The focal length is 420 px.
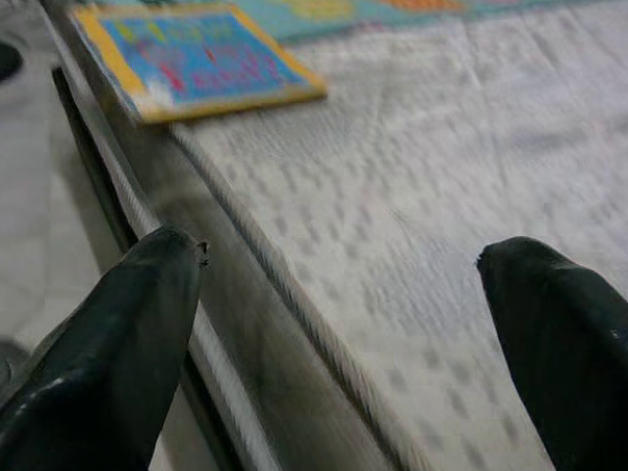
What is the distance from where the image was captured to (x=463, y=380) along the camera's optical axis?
0.199 meters

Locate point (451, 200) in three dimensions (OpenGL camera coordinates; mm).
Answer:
(96, 24, -297)

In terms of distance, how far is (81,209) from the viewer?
2.655 ft

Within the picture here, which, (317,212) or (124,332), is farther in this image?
(317,212)

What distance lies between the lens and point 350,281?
233 millimetres

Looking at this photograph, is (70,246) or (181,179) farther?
(70,246)

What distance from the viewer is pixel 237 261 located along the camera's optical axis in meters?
0.246

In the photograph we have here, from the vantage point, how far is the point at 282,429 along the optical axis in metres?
0.206

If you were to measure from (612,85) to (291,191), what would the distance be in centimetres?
45.1

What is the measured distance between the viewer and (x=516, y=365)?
0.087m

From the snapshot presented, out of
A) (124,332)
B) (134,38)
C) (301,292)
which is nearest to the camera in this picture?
(124,332)

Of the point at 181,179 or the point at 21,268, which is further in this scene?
the point at 21,268

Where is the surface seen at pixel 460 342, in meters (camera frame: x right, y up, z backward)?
(0.073, -0.054, -0.213)

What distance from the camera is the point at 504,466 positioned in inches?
6.83

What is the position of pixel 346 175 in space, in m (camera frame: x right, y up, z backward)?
(0.023, 0.043, -0.302)

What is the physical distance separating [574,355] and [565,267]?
0.054 ft

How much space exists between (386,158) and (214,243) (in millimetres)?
148

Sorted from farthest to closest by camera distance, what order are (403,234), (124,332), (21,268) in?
(21,268)
(403,234)
(124,332)

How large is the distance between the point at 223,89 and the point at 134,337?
0.319 m

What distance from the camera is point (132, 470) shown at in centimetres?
6.6

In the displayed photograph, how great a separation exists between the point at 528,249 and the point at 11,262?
0.898 metres

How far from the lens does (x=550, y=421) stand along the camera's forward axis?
75 millimetres

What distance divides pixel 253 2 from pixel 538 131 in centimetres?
37.9
